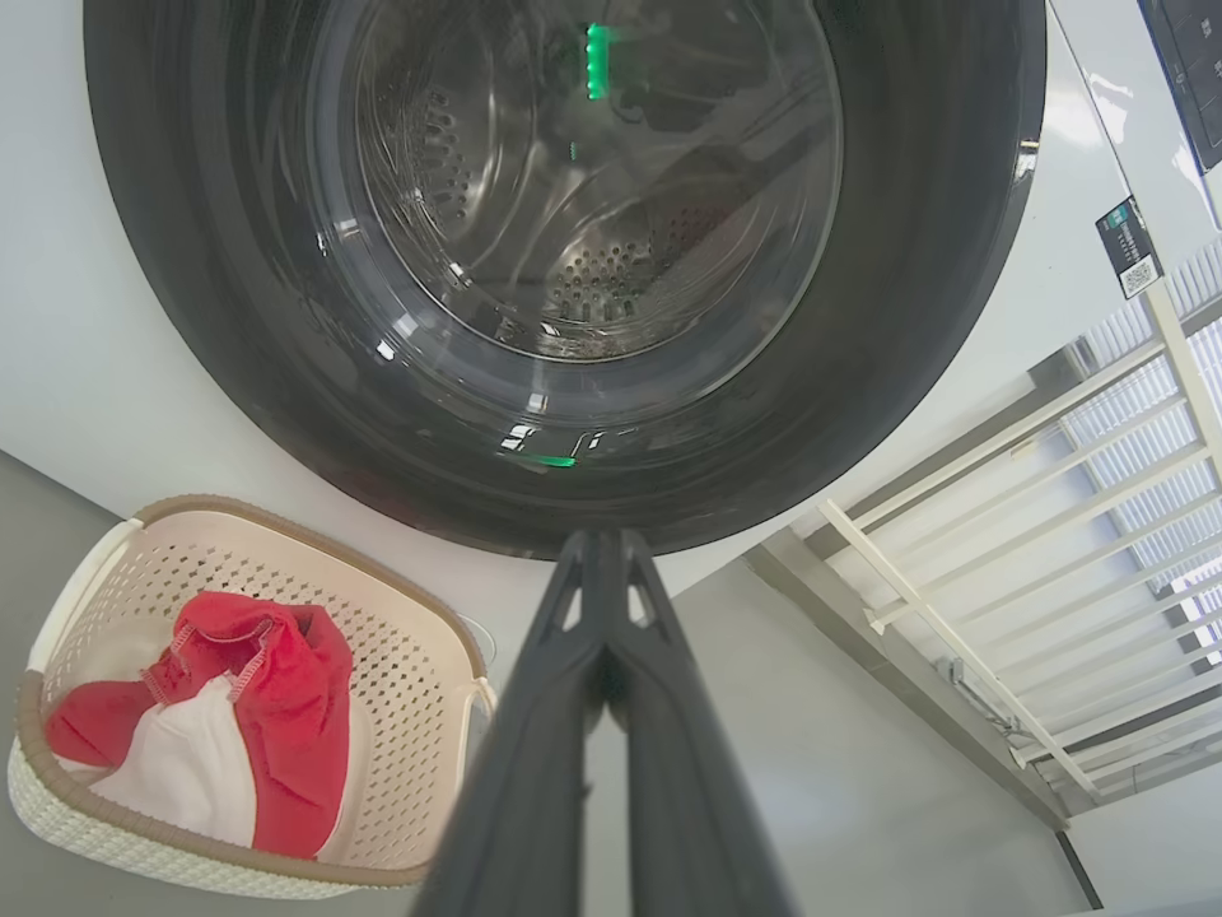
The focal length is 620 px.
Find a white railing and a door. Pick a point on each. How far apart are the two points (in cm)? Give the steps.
White railing: at (997, 511), depth: about 159.5 cm
Door: at (934, 255), depth: about 33.8 cm
Offset across the image: about 88.5 cm
Depth offset = 159.5 - 33.8 = 125.7 cm
Total distance = sqrt(offset across the image^2 + depth offset^2) = sqrt(88.5^2 + 125.7^2) = 153.7 cm
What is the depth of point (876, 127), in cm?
31.5
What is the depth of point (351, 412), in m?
0.404
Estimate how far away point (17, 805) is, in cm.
31.2
